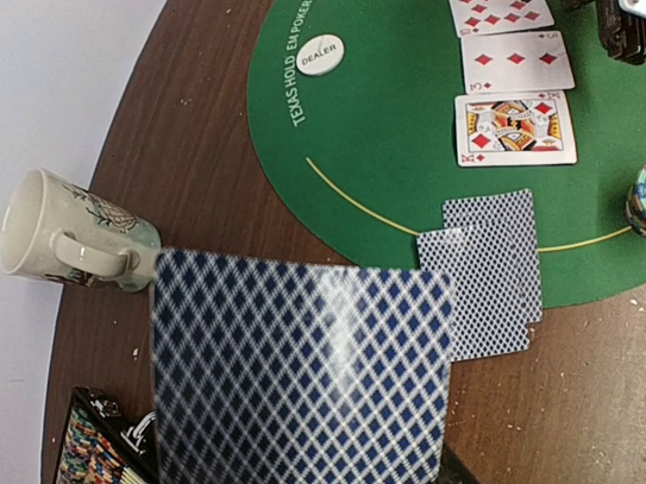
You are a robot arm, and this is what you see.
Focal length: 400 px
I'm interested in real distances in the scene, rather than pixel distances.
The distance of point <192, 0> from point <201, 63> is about 15.8 cm.
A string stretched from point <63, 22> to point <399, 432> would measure 57.9 cm.
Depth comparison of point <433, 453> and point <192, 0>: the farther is point <192, 0>.
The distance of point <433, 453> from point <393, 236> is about 21.2 cm.
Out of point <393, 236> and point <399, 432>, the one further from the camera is point <393, 236>.
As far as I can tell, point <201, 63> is 42.4 cm from the camera.
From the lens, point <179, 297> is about 6.4 cm away.
